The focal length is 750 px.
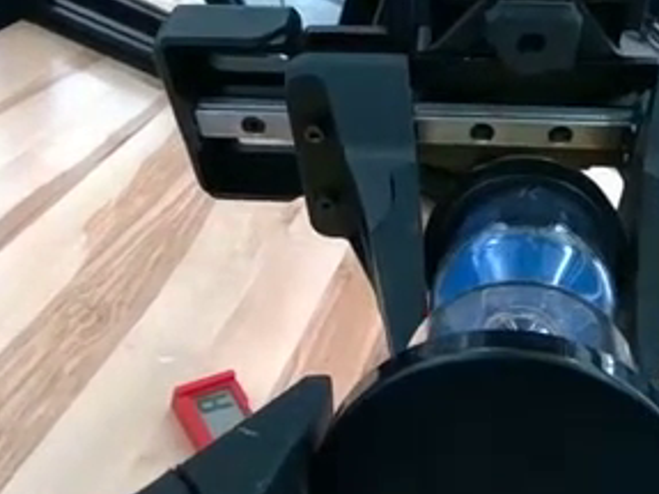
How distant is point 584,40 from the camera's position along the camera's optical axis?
178mm

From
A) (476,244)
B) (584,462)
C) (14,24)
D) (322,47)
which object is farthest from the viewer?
(14,24)

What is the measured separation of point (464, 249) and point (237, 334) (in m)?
0.325

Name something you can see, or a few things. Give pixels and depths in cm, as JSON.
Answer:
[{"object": "red block", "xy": [210, 407], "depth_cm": 39.7}]

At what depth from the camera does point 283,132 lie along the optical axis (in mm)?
201

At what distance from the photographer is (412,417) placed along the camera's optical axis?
7.8cm

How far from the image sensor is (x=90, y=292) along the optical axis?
1.479ft

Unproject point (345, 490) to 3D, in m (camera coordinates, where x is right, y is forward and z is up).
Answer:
(0.002, 0.082, -0.027)

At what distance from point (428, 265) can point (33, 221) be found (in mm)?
375

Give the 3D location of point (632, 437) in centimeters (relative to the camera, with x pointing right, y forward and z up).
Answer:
(3.2, 7.4, -2.0)

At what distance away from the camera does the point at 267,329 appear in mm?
464

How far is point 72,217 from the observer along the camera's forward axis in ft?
1.615

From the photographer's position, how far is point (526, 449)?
0.076m

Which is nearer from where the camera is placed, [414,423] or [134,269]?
[414,423]

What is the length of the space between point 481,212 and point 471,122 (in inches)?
1.43

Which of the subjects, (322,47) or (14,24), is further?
(14,24)

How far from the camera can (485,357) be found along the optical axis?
0.076 m

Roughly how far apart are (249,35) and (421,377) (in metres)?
0.124
